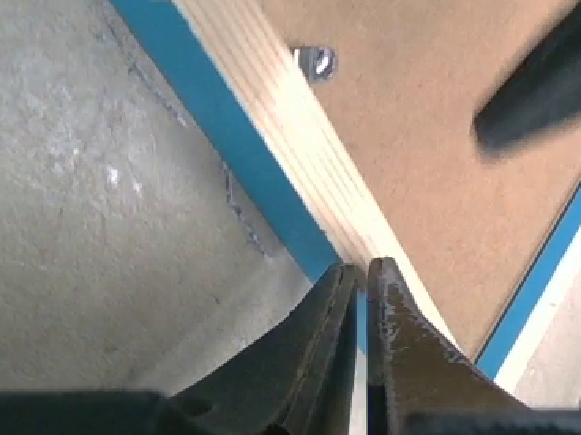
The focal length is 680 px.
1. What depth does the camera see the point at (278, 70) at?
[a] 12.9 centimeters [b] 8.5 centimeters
[a]
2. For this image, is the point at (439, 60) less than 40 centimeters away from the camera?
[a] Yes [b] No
[a]
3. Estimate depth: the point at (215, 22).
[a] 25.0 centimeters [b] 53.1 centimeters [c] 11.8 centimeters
[c]
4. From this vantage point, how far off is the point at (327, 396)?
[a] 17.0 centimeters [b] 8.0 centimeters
[b]
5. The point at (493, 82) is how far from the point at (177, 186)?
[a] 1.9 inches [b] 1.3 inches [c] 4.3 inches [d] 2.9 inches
[c]
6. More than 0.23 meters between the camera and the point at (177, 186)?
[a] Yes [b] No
[b]
